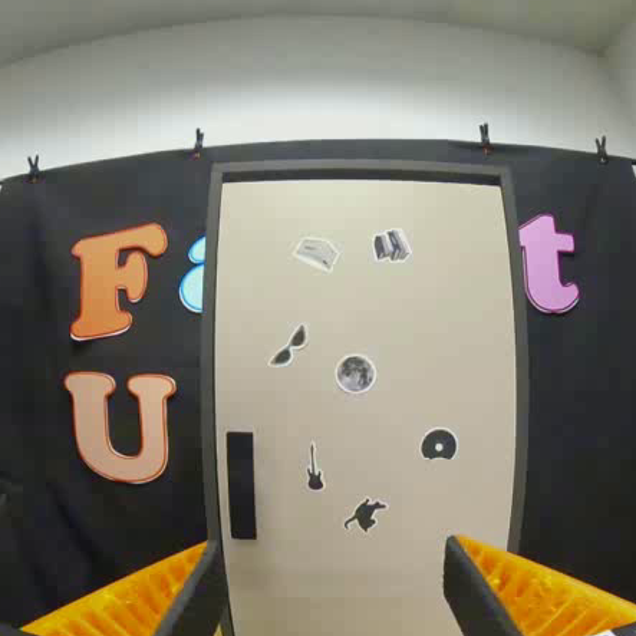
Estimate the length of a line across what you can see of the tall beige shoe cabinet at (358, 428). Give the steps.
Actual span ~ 35.4 cm
Endpoints: (214, 433), (524, 423)
Span in pixels = sqrt((524 - 214)**2 + (433 - 423)**2) = 310 px
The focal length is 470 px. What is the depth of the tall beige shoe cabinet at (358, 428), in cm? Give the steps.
Depth = focal length * actual span / span in pixels = 470 * 35.4 / 310 = 53.7 cm
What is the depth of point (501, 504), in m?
0.505
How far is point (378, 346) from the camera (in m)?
0.515
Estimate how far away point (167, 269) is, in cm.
106.2
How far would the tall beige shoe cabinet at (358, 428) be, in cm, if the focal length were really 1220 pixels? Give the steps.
Depth = focal length * actual span / span in pixels = 1220 * 35.4 / 310 = 139.3 cm
